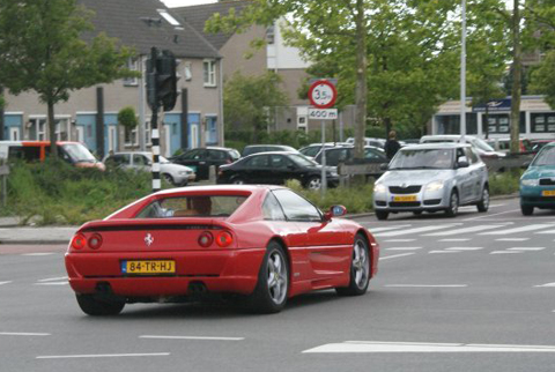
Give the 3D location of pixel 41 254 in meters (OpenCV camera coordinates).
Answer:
(-3.92, 1.14, 24.25)

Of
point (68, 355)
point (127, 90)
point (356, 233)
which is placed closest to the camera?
point (68, 355)

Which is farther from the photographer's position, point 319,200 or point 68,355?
point 319,200

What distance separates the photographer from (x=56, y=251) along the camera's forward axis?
2513cm

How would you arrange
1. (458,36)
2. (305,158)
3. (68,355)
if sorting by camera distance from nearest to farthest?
(68,355)
(305,158)
(458,36)

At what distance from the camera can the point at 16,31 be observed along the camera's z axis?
51.6m

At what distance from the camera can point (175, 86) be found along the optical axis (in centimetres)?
2413

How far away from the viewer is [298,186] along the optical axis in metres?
39.7

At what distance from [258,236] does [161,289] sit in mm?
1016

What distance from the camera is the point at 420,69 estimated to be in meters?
59.5

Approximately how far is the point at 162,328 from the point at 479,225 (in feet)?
58.2

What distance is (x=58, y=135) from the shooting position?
225ft

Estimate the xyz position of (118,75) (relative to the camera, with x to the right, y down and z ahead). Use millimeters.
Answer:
(-5911, -4105, 54362)

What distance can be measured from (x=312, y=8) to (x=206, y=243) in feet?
92.7

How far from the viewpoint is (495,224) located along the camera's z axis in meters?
30.1

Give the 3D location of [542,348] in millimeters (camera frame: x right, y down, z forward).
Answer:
(1930, 1182, 10713)

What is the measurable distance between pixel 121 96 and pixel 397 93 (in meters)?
18.0

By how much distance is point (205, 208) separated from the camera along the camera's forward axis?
1418 centimetres

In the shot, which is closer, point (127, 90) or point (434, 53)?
point (434, 53)

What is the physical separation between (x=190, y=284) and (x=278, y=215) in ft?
4.84

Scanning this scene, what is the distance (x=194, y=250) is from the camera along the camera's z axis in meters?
13.3

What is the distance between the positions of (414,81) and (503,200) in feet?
56.4
